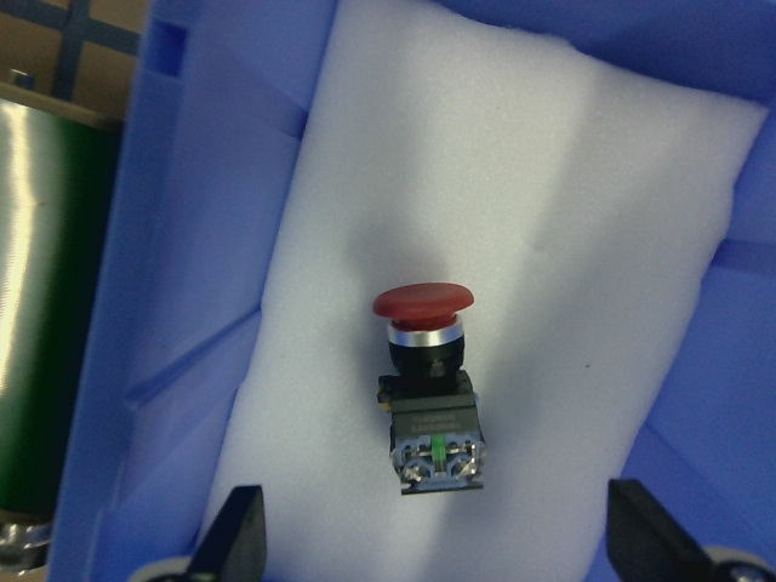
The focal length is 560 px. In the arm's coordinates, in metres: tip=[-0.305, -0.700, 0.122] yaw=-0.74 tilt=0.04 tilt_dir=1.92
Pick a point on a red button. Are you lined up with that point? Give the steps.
Red button: pixel (424, 306)
Spot straight below the gripper: (426, 432)
Error right in the picture ~ 0.001 m
Error up in the picture ~ 0.048 m
Picture right, in the arm's axes = (cos(yaw), sin(yaw)) = (cos(-0.74), sin(-0.74)) = (0.738, -0.674)
Picture up, in the arm's axes = (-sin(yaw), cos(yaw)) = (0.674, 0.738)
Move = error right * picture right + error up * picture up = 0.001 * (0.738, -0.674) + 0.048 * (0.674, 0.738) = (0.033, 0.035) m
New position = tip + move = (-0.305, -0.700) + (0.033, 0.035) = (-0.272, -0.665) m
Distance to move = sqrt(0.033**2 + 0.035**2) = 0.048 m
Lined up (within 0.02 m)? 0.048 >= 0.02, so no
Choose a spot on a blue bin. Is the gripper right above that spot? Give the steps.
Blue bin: pixel (227, 72)
Spot straight below the gripper: (426, 432)
Error right in the picture ~ -0.049 m
Error up in the picture ~ 0.114 m
Picture right, in the arm's axes = (cos(yaw), sin(yaw)) = (cos(-0.74), sin(-0.74)) = (0.738, -0.674)
Picture up, in the arm's axes = (-sin(yaw), cos(yaw)) = (0.674, 0.738)
Move = error right * picture right + error up * picture up = -0.049 * (0.738, -0.674) + 0.114 * (0.674, 0.738) = (0.041, 0.117) m
New position = tip + move = (-0.305, -0.700) + (0.041, 0.117) = (-0.264, -0.583) m
Distance to move = sqrt(0.041**2 + 0.117**2) = 0.124 m
Lined up (within 0.02 m)? 0.124 >= 0.02, so no
